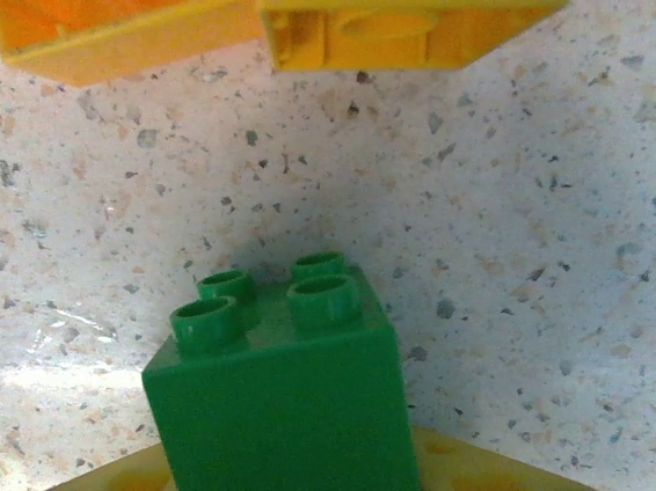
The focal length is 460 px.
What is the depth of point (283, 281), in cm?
8.4
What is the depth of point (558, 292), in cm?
8.5
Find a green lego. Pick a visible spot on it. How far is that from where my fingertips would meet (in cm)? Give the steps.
Where the fingertips would meet: pixel (314, 450), depth ~ 9.3 cm
Green lego: pixel (274, 387), depth ~ 5.7 cm
Forward = object depth - fingertip depth = 5.7 - 9.3 = -3.6 cm
Right of the fingertips ~ -0.6 cm
Down from the fingertips ~ -2.2 cm
Total distance = sqrt(forward**2 + right**2 + down**2) = sqrt((-3.6)**2 + (-0.6)**2 + (-2.2)**2) = 4.3 cm
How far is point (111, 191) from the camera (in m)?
0.079
